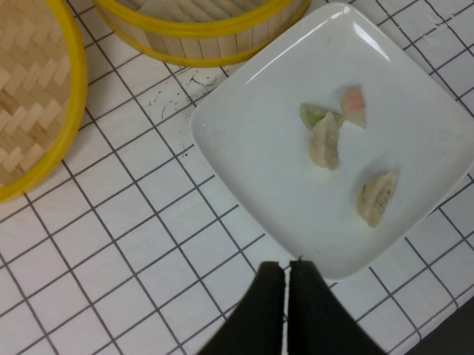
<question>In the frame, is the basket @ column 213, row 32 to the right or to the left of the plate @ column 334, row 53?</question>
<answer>left</answer>
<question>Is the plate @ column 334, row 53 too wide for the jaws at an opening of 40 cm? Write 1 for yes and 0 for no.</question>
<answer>0</answer>
